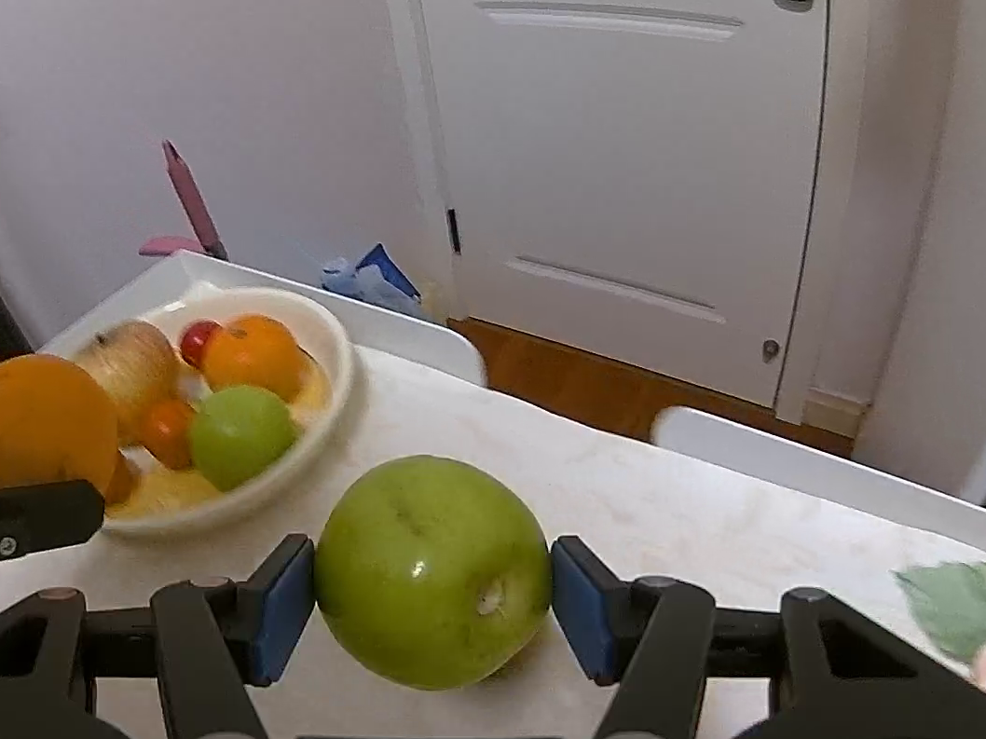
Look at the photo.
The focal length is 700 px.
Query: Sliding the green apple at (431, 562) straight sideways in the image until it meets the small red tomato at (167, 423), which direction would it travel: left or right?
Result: left
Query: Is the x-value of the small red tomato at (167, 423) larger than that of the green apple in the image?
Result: no
